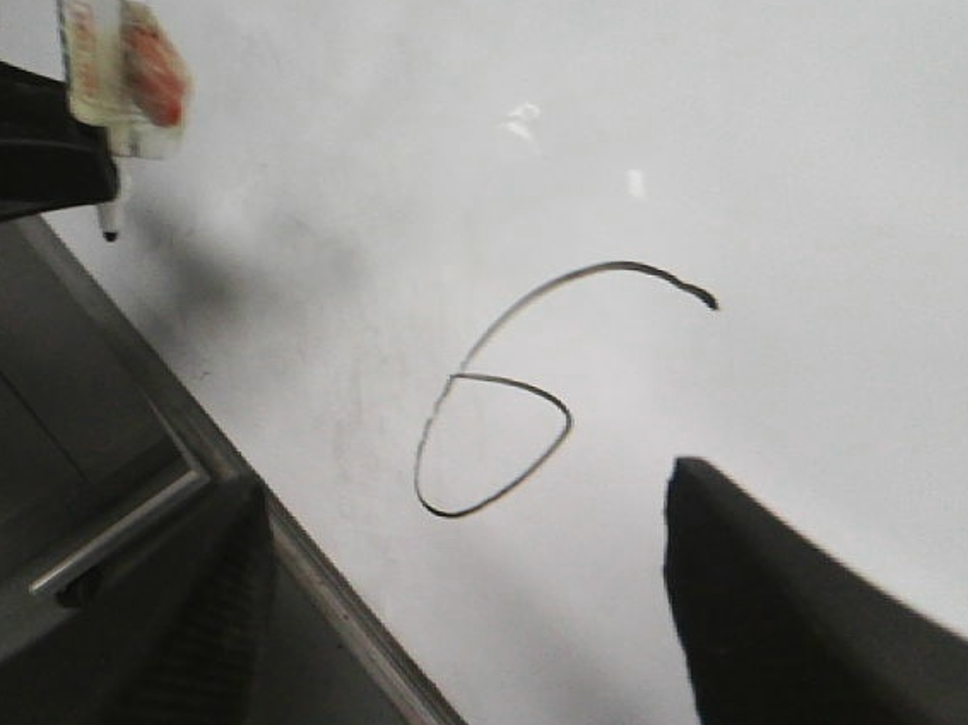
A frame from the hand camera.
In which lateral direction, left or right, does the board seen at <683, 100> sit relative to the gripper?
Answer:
Right.
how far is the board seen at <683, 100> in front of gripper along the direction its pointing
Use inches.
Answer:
6.4 inches.
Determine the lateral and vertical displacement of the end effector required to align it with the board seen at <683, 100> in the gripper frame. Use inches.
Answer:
Right: 2.7 inches, up: 1.5 inches.
